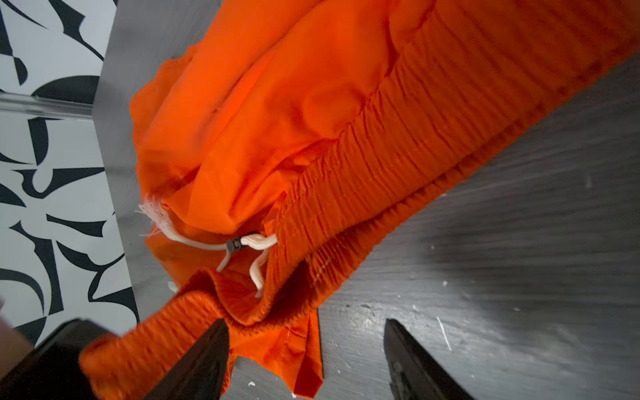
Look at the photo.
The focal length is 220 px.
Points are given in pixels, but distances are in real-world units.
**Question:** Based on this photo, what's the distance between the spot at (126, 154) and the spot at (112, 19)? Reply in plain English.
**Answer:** They're about 23.0 cm apart.

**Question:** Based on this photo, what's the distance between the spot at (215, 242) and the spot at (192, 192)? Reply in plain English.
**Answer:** They're about 4.6 cm apart.

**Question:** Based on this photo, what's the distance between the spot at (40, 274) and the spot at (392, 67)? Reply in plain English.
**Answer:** They're about 81.5 cm apart.

